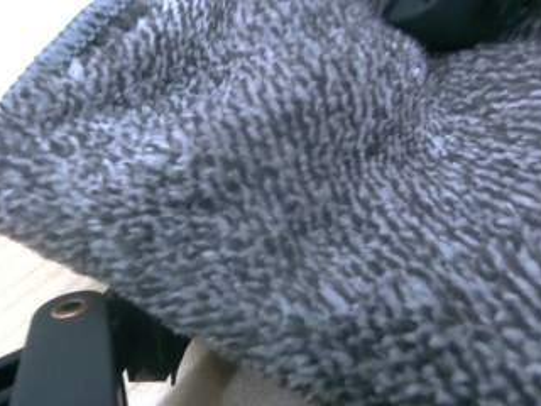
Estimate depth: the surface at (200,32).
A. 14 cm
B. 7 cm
B. 7 cm

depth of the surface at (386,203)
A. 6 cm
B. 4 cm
A. 6 cm

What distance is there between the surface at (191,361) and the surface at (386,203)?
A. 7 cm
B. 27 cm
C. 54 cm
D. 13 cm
A. 7 cm

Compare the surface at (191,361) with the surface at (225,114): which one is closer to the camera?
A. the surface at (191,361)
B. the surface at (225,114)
B. the surface at (225,114)

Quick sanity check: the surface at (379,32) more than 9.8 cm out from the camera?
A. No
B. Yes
A. No

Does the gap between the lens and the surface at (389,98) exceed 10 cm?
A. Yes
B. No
B. No

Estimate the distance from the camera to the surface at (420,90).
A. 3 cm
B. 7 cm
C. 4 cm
B. 7 cm

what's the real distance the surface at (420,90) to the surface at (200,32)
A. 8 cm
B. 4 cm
B. 4 cm

